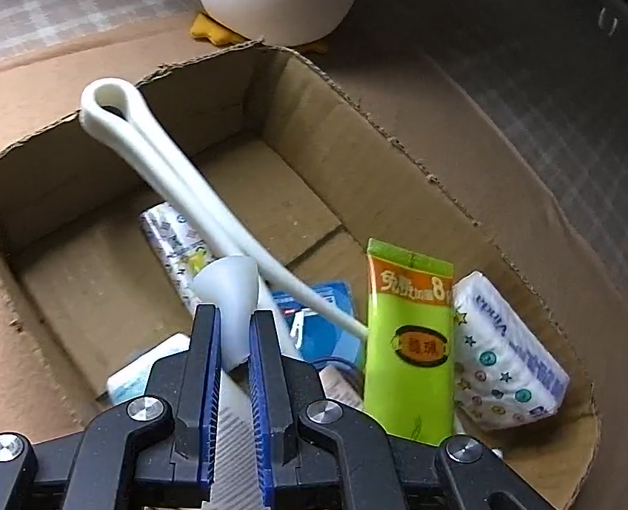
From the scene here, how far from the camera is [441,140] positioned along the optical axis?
32.2 cm

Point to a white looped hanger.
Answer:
(157, 163)

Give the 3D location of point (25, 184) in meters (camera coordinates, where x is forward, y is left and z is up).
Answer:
(0.154, 0.114, 0.026)

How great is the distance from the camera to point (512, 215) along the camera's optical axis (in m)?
0.314

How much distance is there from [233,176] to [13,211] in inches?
4.54

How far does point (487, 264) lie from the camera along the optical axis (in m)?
0.206

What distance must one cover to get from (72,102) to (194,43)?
0.100 meters

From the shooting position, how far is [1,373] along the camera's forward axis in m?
0.159

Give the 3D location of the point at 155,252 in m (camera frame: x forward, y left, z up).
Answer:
(0.201, 0.072, 0.001)

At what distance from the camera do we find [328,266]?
0.235m

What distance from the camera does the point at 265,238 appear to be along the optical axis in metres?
0.227

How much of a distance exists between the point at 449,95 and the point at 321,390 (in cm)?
32.5

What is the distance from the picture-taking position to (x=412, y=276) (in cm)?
17.6

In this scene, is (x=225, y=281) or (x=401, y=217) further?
(x=401, y=217)

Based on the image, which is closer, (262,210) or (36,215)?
(36,215)

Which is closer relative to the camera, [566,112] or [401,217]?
[401,217]

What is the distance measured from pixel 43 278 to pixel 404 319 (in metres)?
0.154

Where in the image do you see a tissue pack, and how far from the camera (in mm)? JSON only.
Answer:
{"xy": [505, 355], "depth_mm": 179}

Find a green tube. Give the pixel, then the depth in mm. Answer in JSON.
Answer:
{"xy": [405, 333], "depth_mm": 162}

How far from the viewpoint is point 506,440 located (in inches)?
8.84
